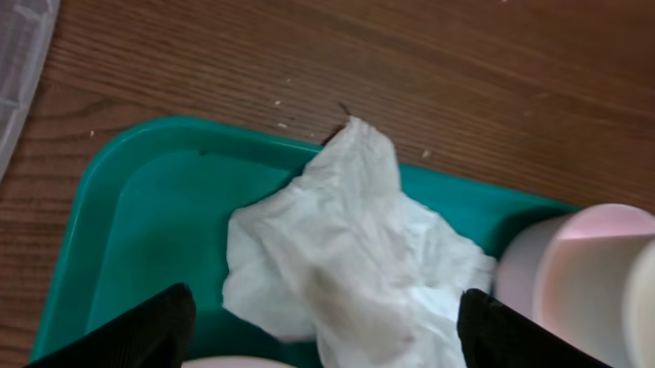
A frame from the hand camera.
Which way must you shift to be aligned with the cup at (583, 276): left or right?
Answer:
right
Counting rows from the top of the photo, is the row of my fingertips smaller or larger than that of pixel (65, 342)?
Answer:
smaller
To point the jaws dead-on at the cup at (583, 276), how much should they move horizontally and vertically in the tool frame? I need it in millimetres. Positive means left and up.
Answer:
-125, -38
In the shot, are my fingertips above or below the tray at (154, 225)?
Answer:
below
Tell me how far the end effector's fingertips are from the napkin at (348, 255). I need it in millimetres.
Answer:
80
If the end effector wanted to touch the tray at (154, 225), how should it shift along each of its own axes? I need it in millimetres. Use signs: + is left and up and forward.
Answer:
+94, -26, +80
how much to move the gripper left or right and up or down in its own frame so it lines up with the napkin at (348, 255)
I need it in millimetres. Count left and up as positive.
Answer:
-11, -38
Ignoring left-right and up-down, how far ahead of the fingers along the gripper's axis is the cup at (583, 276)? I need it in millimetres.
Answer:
54
